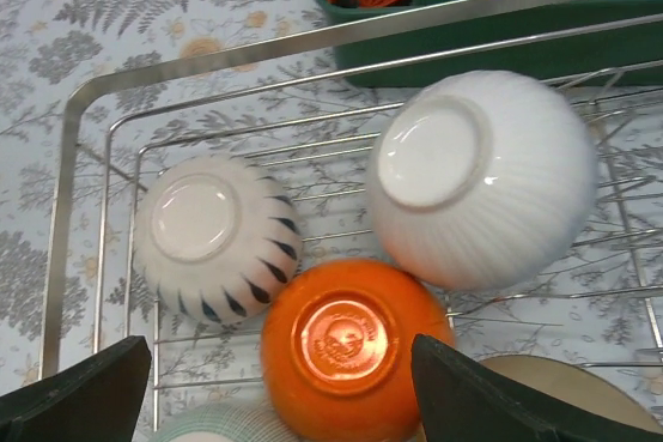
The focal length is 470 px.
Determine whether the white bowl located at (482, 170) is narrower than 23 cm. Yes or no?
yes
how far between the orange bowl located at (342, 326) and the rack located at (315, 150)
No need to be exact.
Roughly 17 cm.
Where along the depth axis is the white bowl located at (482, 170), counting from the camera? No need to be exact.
Roughly 20 cm from the viewpoint.
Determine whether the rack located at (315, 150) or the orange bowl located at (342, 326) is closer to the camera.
Should be the orange bowl.
